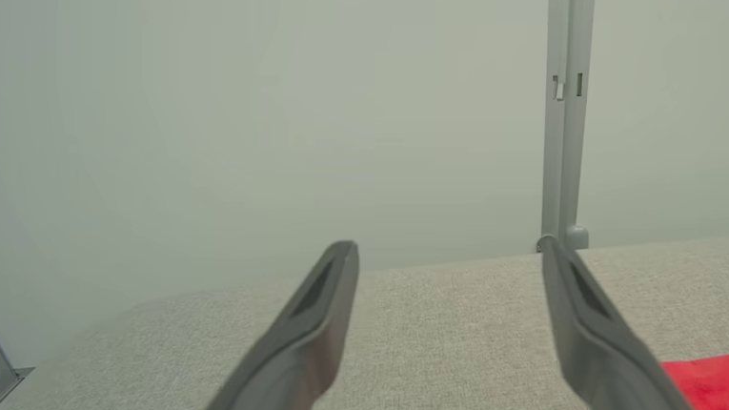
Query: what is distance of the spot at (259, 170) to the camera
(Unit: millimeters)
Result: 753
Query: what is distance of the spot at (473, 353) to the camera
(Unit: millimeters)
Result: 324
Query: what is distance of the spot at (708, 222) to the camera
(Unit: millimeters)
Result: 752
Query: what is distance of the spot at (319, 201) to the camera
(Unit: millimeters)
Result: 766
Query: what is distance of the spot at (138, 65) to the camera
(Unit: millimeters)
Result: 707
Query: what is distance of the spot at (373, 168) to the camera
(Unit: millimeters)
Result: 743
